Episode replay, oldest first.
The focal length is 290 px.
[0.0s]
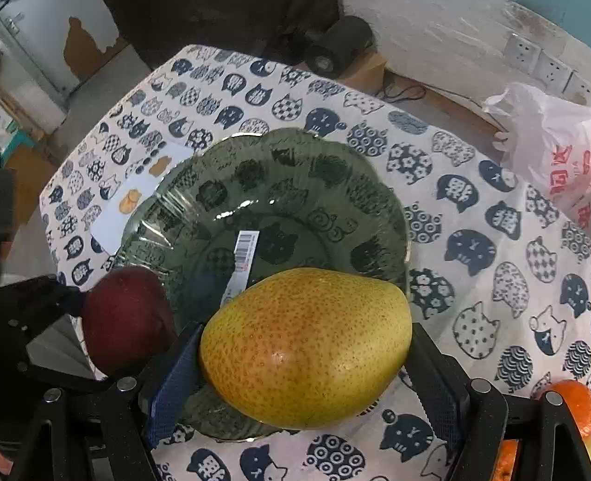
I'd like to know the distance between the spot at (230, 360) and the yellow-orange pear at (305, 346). It's about 2.5 cm.
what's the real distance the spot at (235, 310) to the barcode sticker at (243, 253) About 16.3 cm.
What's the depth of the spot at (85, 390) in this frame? 10.2 cm, roughly.
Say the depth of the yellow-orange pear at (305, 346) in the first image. The camera is 7.8 cm from the yellow-orange pear at (305, 346) in the first image.
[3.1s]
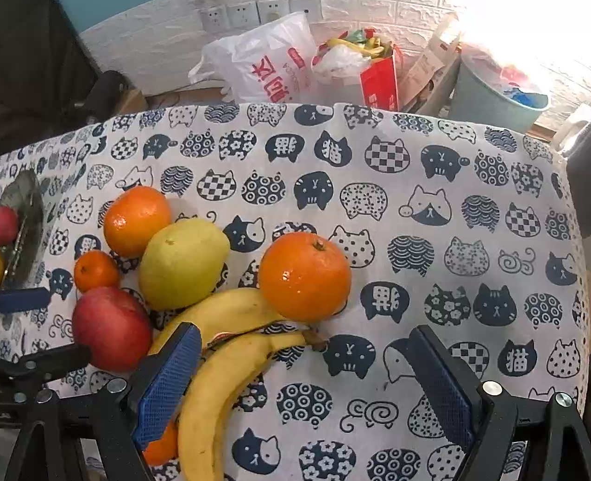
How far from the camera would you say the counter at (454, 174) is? About 23.1 cm from the camera.
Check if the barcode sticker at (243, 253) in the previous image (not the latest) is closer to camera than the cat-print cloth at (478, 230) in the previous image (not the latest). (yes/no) no
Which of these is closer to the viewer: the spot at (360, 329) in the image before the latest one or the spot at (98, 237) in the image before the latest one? The spot at (360, 329) in the image before the latest one, I think.
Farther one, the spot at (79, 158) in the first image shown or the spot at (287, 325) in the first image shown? The more distant is the spot at (79, 158) in the first image shown.
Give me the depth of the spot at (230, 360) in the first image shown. I'd say 8.2 cm.
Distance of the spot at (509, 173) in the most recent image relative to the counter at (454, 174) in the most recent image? Close to 6.7 cm.
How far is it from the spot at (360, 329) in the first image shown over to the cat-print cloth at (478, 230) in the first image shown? Looks like 17.0 cm.
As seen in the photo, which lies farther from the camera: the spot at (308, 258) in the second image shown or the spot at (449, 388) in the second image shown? The spot at (308, 258) in the second image shown is the more distant one.
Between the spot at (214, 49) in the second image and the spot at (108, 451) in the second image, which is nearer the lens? Looks like the spot at (108, 451) in the second image.
